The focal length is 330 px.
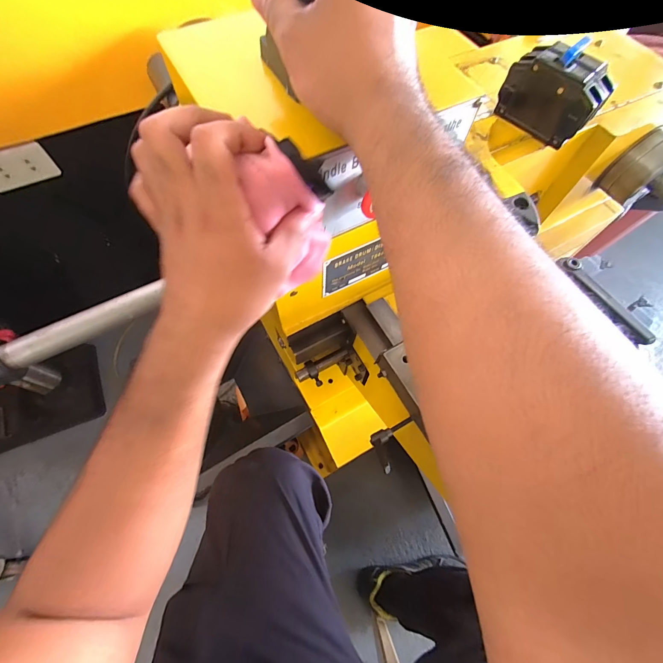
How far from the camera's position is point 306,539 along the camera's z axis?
475 millimetres

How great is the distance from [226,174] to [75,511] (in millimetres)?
251

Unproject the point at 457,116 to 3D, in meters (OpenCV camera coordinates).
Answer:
(0.101, -0.171, 0.267)

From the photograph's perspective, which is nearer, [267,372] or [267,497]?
[267,497]

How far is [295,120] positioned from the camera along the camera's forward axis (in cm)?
29.0

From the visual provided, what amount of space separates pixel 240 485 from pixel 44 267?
786 millimetres

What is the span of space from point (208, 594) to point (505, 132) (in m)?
0.646

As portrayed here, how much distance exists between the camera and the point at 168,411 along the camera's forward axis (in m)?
0.224

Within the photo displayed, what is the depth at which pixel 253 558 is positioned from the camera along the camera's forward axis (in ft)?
1.402

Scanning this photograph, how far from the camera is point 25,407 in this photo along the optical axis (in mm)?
949

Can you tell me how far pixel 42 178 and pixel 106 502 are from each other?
2.459 ft

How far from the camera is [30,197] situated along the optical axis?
0.731m

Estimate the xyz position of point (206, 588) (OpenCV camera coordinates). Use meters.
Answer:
(-0.155, 0.319, 0.417)

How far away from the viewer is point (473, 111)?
0.872 feet

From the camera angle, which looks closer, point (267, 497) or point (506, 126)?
point (506, 126)

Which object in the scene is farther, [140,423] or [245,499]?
[245,499]

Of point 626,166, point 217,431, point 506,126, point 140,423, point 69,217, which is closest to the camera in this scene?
point 140,423

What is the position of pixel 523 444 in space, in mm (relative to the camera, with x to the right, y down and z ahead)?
(62, 36, 108)

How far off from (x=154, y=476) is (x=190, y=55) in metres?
0.360

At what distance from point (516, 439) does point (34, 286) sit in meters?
1.112

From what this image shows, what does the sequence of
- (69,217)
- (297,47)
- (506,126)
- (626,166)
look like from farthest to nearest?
1. (69,217)
2. (626,166)
3. (506,126)
4. (297,47)

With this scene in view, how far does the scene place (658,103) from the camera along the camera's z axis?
41.1 cm

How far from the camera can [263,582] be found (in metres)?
0.413
